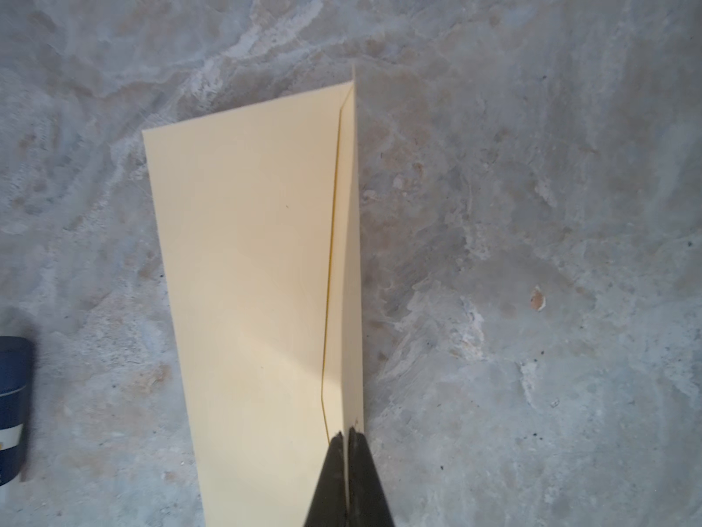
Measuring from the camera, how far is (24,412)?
17.7 centimetres

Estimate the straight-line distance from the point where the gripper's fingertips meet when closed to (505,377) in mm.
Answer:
111

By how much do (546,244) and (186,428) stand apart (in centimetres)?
23.0

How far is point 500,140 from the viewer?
0.155 metres

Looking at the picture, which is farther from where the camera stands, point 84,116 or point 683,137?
point 84,116

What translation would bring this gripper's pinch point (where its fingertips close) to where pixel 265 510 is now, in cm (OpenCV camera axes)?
(-5.1, 8.6, 8.2)

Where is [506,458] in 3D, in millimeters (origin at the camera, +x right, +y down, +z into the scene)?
(88, 103, 161)

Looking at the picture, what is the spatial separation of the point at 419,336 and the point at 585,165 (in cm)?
11.6

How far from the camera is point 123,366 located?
179 millimetres

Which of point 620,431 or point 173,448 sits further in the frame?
point 173,448

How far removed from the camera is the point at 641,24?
0.149 metres

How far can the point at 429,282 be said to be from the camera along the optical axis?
0.161m

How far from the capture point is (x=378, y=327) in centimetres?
16.4

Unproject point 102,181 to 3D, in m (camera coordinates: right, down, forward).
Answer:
(-0.146, -0.044, 0.175)

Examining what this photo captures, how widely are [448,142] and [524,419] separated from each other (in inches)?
5.75

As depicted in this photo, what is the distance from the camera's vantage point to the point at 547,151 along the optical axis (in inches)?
6.05

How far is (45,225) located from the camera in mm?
179

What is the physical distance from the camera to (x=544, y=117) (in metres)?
0.153

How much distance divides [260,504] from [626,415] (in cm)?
21.4

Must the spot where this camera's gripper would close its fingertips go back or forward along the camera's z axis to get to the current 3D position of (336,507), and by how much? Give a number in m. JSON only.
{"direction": "back", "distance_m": 0.029}

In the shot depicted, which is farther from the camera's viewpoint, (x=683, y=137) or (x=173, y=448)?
(x=173, y=448)

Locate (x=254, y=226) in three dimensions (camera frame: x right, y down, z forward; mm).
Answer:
(-53, -18, 162)

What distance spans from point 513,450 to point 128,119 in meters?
0.279

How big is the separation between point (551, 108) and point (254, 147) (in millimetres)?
152

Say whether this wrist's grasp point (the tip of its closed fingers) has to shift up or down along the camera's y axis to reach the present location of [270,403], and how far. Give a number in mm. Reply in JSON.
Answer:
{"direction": "down", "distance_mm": 20}
